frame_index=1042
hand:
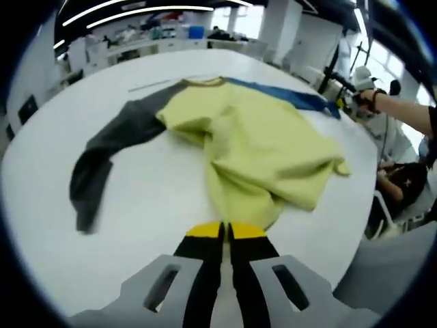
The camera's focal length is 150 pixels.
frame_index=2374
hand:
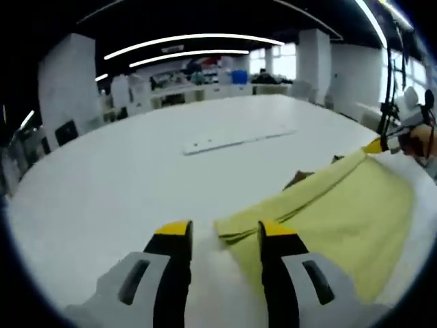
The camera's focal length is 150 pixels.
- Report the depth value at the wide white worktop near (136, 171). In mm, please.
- 239 millimetres.
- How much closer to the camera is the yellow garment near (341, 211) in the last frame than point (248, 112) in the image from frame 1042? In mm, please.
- 146 millimetres.
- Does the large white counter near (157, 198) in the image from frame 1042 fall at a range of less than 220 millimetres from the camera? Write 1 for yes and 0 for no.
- 1
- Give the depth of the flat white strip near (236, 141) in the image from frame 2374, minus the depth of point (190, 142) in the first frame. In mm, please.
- 102 millimetres.
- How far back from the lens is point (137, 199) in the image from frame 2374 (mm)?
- 179 millimetres.
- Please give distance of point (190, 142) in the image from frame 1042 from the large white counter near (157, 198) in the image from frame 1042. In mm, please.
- 93 millimetres.
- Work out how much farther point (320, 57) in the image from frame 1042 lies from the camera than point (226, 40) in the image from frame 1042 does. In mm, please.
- 746 millimetres.
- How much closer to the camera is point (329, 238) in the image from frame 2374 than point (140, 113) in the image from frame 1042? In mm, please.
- 107 millimetres.
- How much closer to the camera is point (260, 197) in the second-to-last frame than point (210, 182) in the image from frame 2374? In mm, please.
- 63 millimetres.
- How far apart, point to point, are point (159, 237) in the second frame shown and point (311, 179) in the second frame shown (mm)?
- 186 millimetres.
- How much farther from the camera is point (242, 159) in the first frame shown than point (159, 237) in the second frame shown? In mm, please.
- 92 millimetres.
